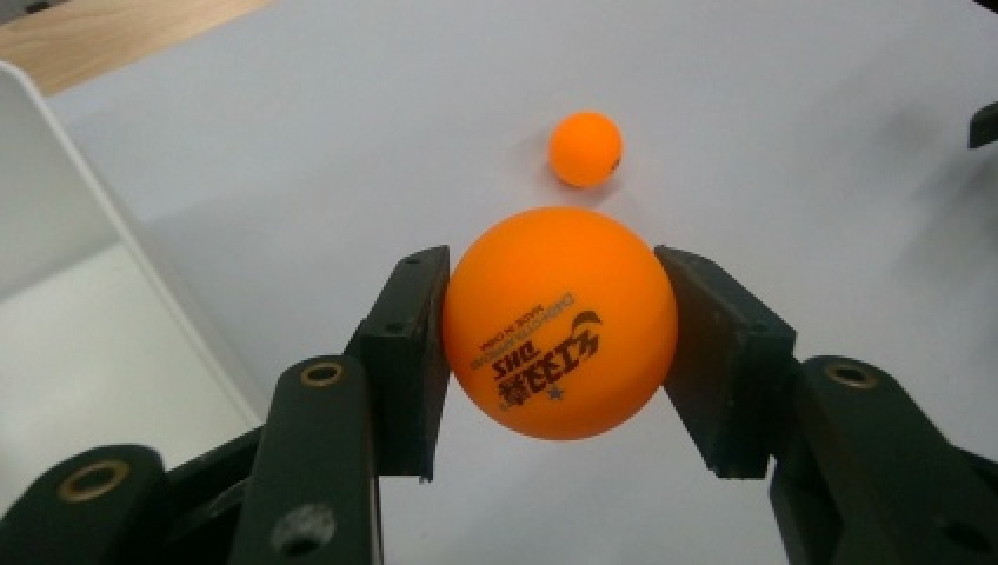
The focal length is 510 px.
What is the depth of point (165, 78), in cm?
30.3
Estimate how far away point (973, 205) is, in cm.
32.1
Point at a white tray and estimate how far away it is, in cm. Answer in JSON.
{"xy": [123, 375], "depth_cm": 22.3}
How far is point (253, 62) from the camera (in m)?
0.314
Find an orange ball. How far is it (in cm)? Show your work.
Location: (587, 142)
Edges: (558, 177), (611, 123)
Apparent size = sqrt((611 - 558)^2 + (177 - 123)^2) = 76 px
Actual size ≈ 3.9 cm
Depth = focal length * actual size / apparent size = 510 * 3.9 / 76 = 26.2 cm
